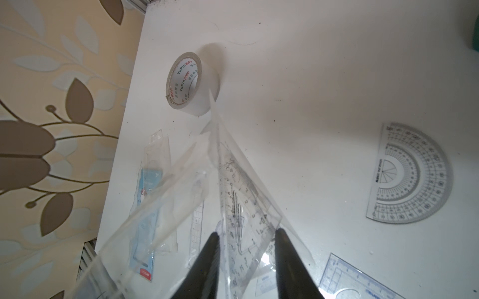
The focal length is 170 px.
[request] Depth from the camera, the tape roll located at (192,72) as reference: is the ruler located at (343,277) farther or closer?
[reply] closer
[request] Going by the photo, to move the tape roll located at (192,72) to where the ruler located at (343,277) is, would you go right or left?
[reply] right
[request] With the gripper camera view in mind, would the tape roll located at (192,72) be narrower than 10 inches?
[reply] yes
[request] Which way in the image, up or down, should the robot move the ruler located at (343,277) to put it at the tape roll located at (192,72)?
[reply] up
